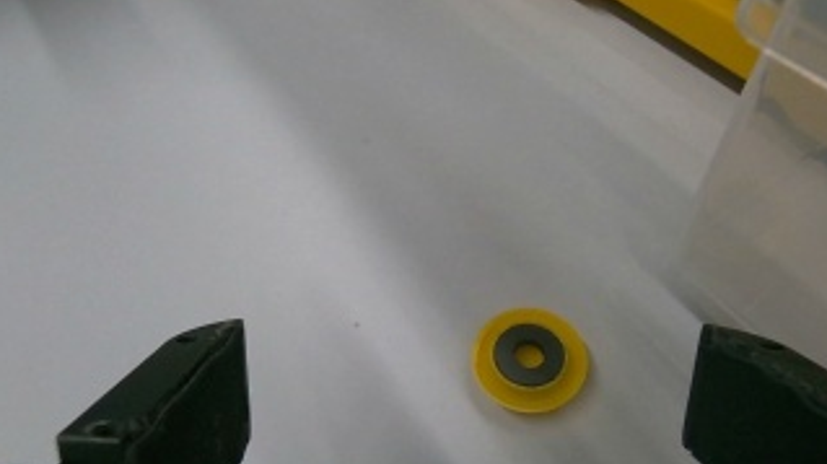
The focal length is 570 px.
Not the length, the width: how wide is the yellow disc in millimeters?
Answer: 29
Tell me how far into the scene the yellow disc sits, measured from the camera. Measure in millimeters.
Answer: 141
